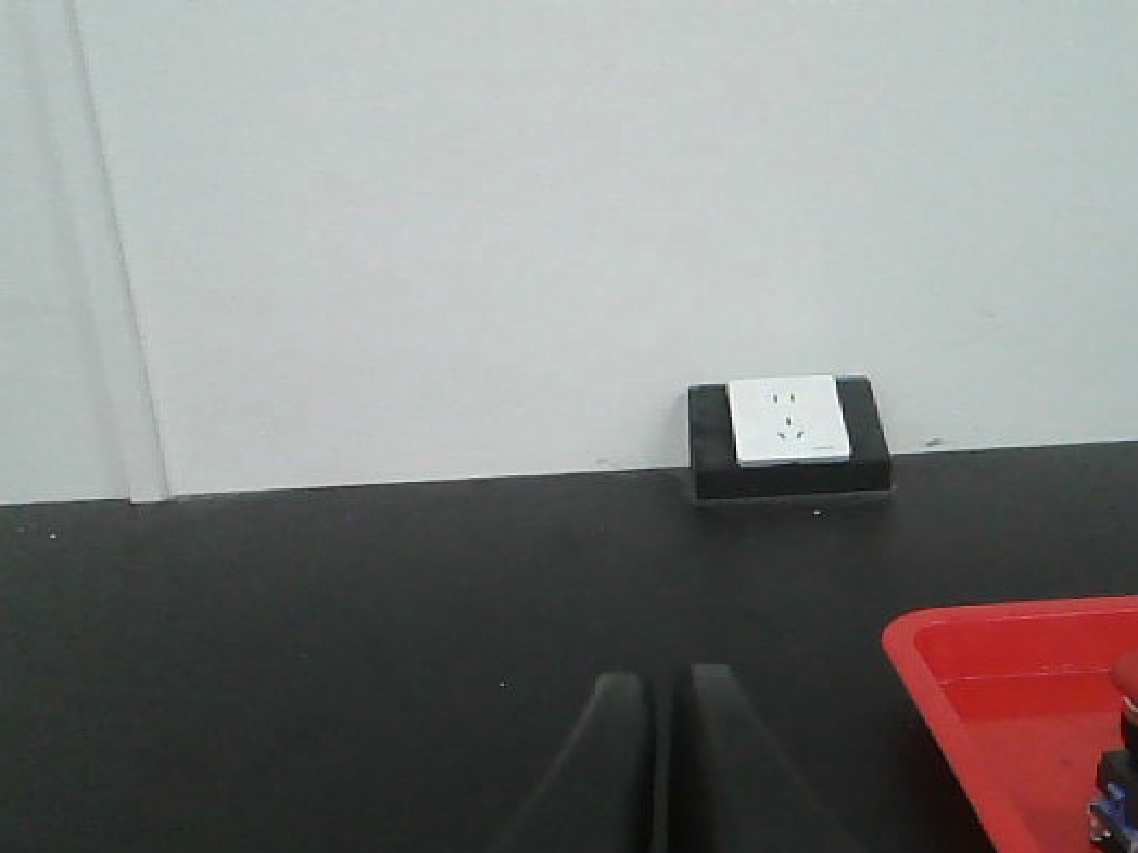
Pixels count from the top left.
Does the socket at (789, 422) fit in 100 mm of space side to side?
A) Yes
B) No
A
Depth to the socket at (789, 422), please.
A) 1592 mm
B) 819 mm
B
